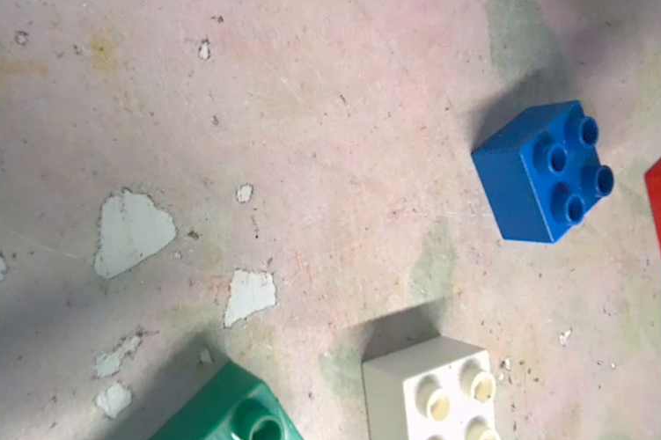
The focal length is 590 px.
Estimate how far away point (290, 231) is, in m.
0.16
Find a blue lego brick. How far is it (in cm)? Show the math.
Pixel: (543, 173)
Edge pixels: (487, 195), (596, 155)
Apparent size = √((596 - 487)² + (195 - 155)²) = 116 px
Physical size ≈ 3.5 cm
Distance from the camera = focal length · physical size / apparent size = 590 · 3.5 / 116 = 17.8 cm
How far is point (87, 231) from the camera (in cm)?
13.5
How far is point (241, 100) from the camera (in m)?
0.15
